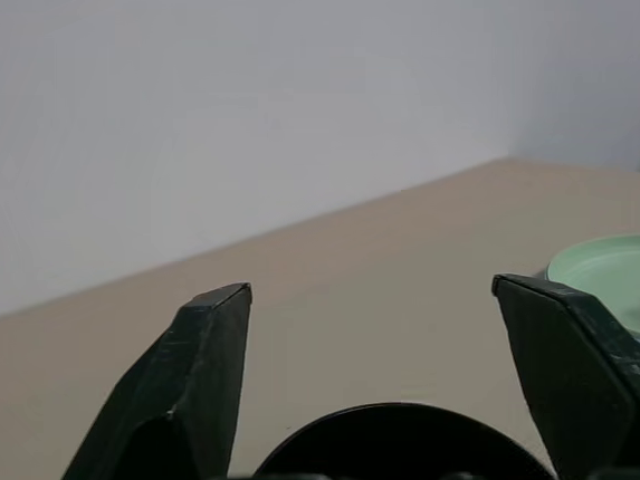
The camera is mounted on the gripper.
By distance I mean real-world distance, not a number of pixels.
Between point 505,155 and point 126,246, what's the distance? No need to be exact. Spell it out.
Twenty-eight inches

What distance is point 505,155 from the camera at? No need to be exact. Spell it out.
Thirty-four inches

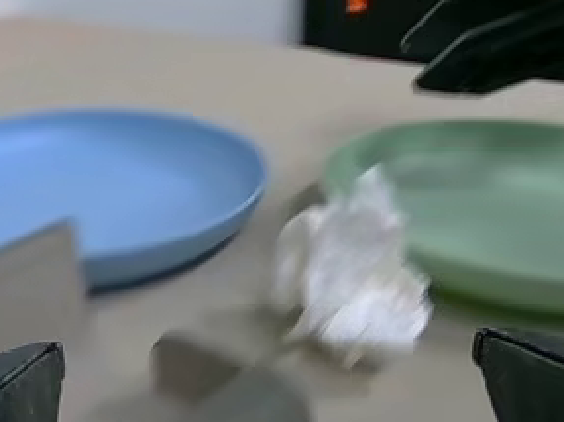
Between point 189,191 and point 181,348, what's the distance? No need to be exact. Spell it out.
Seven inches

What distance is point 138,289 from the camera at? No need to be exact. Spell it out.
Twelve inches

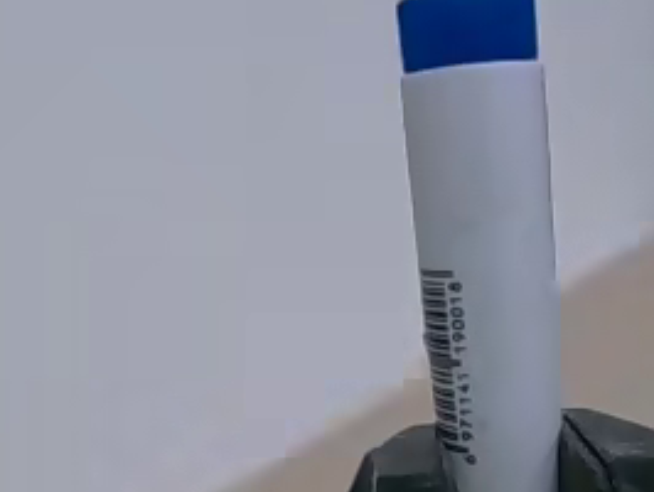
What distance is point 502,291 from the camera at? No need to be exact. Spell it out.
Four inches

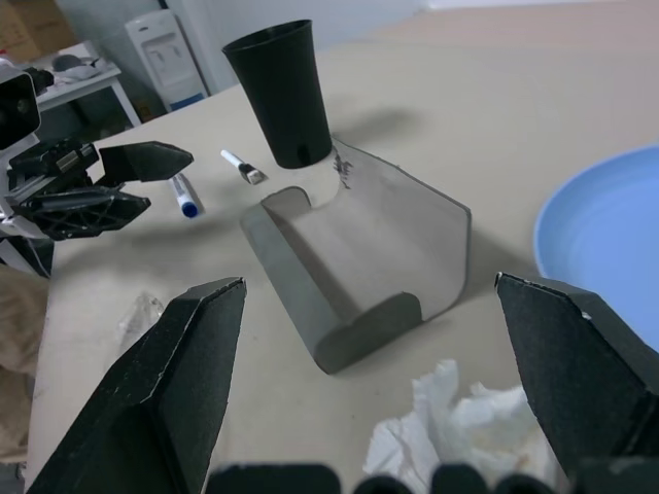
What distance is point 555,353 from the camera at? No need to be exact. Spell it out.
Three inches

